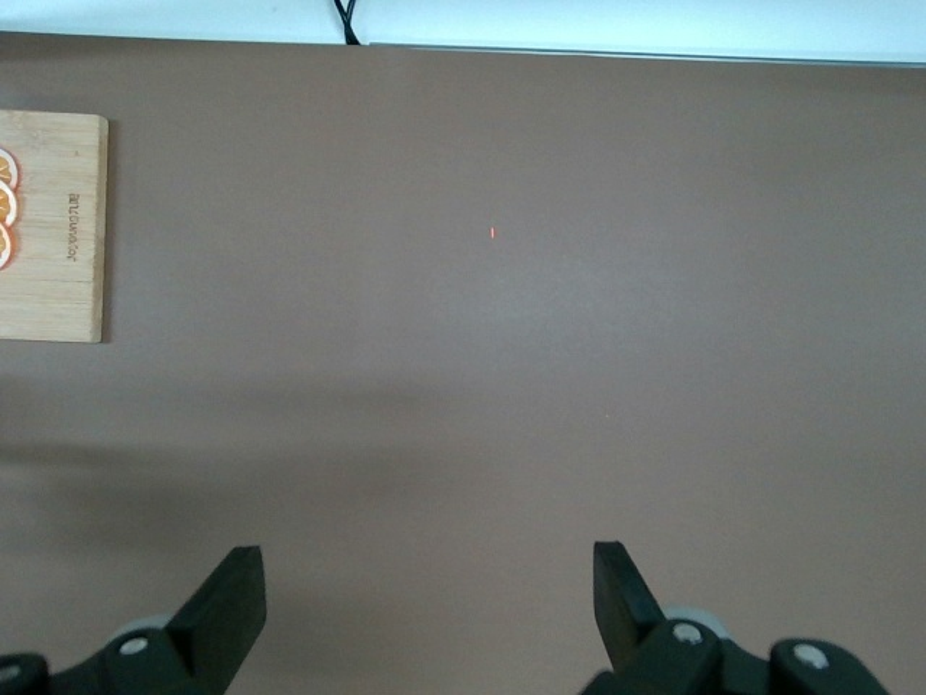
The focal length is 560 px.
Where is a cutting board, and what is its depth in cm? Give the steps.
Position in the image: (52, 152)
Endpoints: (47, 339), (54, 113)
Span in the image = √((54 − 47)² + (339 − 113)²) = 226 px
Physical span ≈ 23.4 cm
Distance = focal length × physical span ÷ span in the image = 560 × 23.4 ÷ 226 = 58.0 cm
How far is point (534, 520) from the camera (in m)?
0.60
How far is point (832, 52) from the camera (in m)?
0.59
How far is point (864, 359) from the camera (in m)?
0.59
